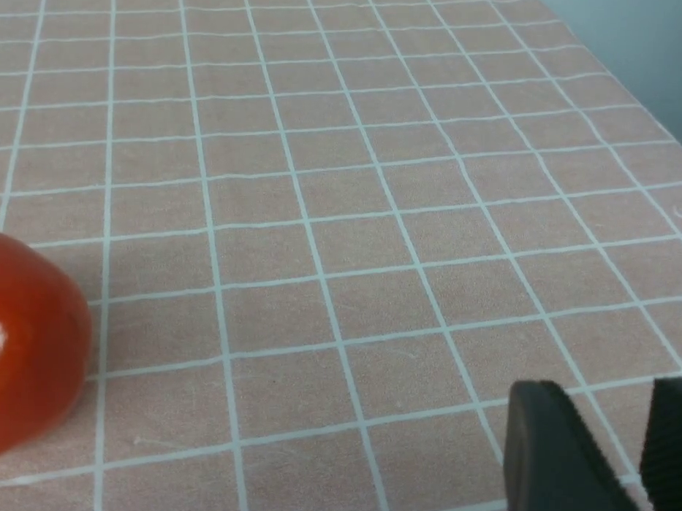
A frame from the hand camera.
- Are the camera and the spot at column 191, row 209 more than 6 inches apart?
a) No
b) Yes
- b
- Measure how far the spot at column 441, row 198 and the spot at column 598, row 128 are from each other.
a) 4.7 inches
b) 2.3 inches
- a
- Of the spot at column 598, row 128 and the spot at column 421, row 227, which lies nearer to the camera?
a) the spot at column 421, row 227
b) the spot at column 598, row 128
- a
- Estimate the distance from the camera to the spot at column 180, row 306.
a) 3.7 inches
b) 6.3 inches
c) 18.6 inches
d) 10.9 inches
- d
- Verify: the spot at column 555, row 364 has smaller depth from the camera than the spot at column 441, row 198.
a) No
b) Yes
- b
